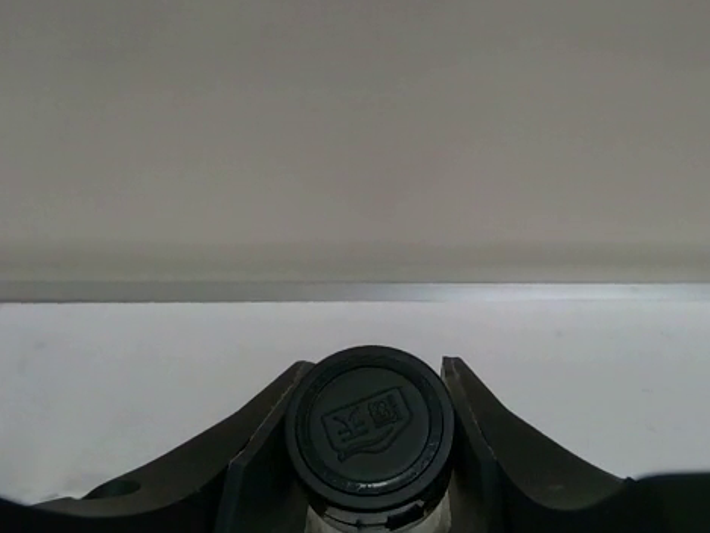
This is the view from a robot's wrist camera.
distance from camera to pixel <6, 448>: 49.5 cm
pixel <127, 511>/pixel <435, 143> closer to camera: pixel <127, 511>
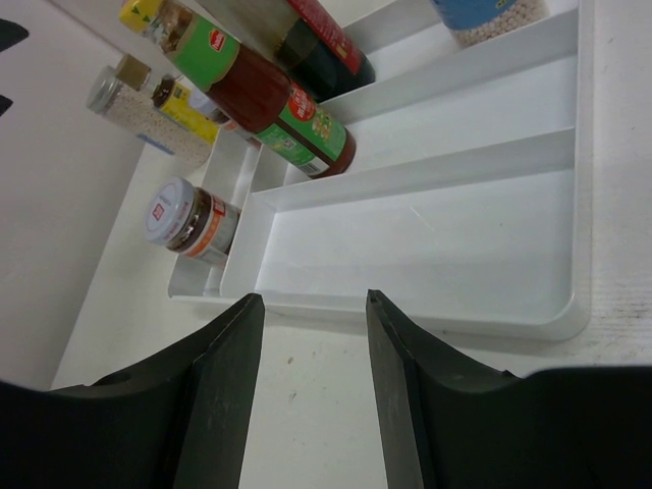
distance from camera to pixel <215, 88>: 26.6 cm
pixel <121, 345>/pixel <42, 116> closer to camera: pixel <121, 345>
